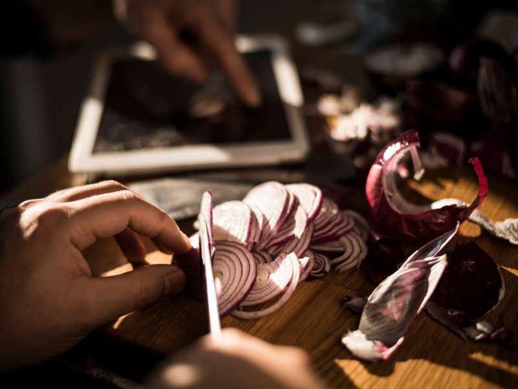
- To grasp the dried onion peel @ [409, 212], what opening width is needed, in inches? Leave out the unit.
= 3
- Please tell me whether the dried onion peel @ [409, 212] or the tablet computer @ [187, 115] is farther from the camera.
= tablet computer
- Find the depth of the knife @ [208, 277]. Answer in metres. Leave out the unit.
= 0.51
